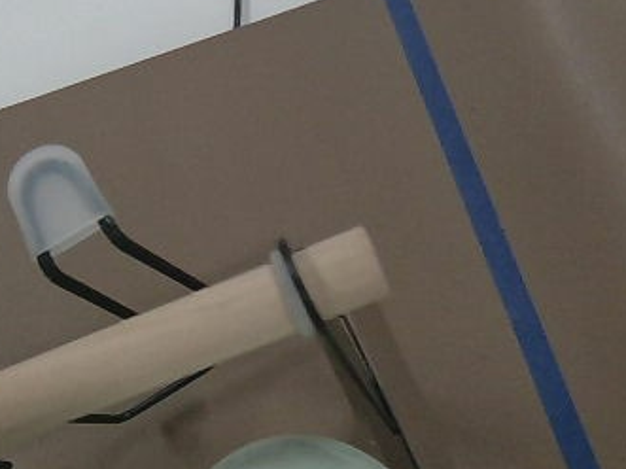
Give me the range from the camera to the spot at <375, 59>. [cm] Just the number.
37.6
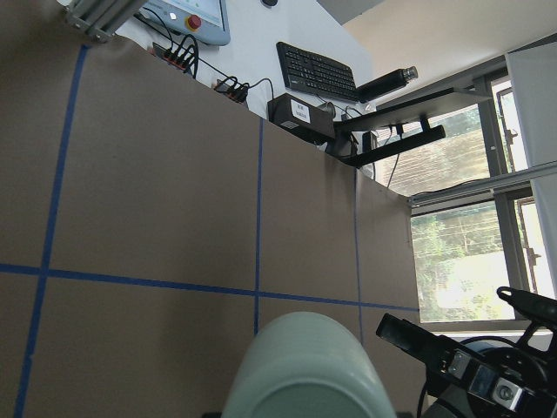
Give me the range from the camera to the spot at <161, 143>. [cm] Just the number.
69.6
